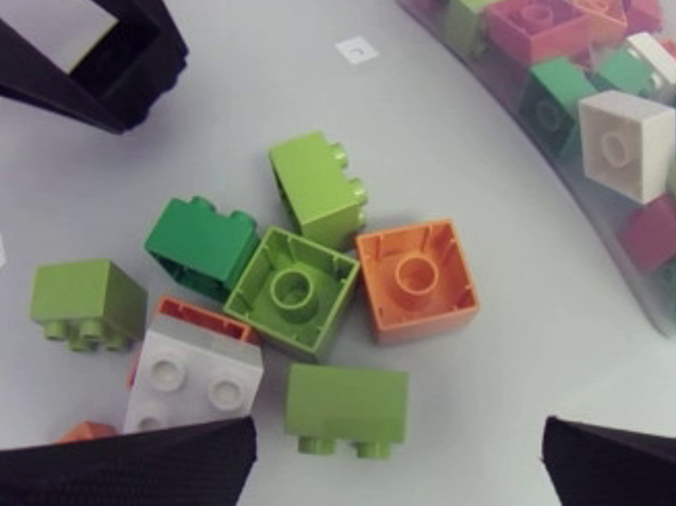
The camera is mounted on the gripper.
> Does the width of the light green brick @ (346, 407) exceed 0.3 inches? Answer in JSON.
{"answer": true}
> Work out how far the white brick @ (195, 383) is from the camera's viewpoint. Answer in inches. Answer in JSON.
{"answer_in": 4.2}
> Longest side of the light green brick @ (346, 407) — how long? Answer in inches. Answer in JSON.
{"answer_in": 1.2}
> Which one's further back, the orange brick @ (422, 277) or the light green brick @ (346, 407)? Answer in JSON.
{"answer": "orange brick"}
